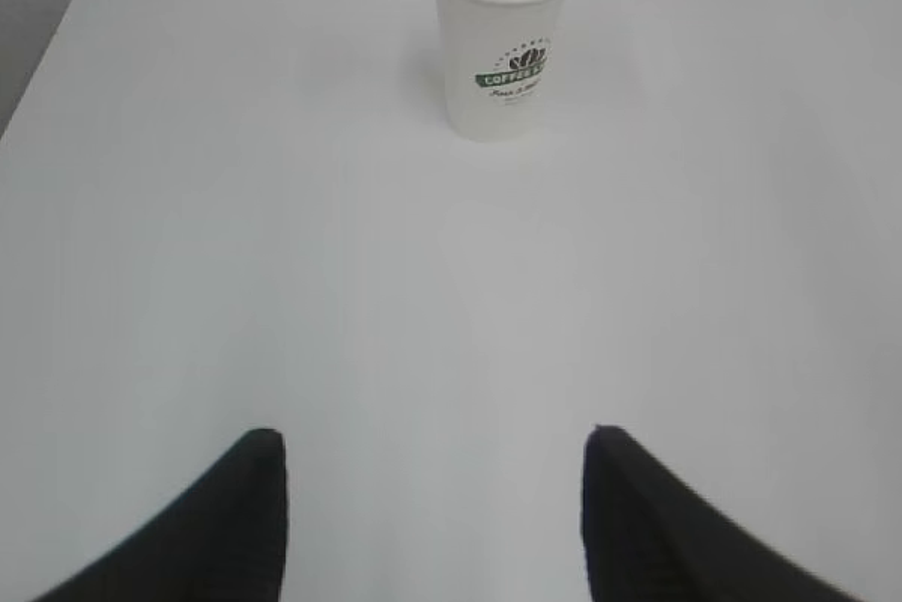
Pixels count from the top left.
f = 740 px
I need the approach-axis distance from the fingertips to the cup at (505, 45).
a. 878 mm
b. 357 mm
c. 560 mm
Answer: b
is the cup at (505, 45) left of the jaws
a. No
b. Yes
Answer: a
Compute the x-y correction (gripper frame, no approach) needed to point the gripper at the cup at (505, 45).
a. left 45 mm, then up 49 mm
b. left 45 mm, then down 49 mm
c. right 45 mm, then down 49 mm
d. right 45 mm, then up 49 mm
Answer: d
